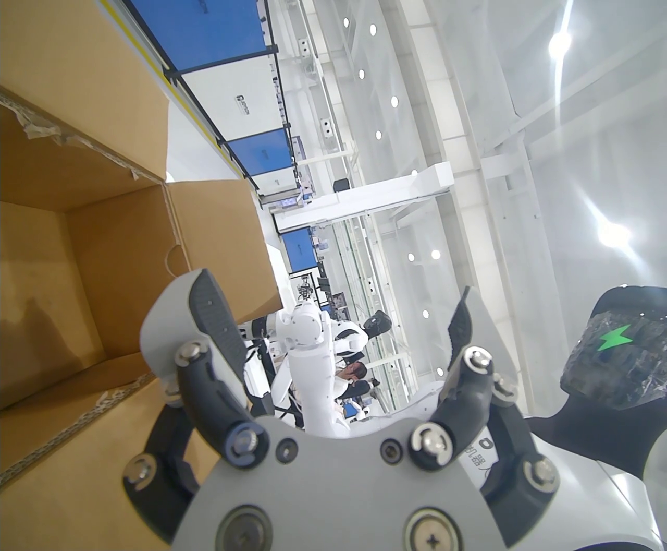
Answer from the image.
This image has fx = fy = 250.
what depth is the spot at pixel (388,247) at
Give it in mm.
Estimated at 7368 mm.
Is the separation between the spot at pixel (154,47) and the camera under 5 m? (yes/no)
Yes
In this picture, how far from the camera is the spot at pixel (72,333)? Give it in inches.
Its depth is about 11.8 in.
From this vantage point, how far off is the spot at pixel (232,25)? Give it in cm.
The camera is 200.7 cm from the spot at pixel (232,25).
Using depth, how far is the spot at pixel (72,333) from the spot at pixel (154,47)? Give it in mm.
It's about 3050 mm.
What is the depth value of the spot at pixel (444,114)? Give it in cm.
I'd say 474.5 cm.
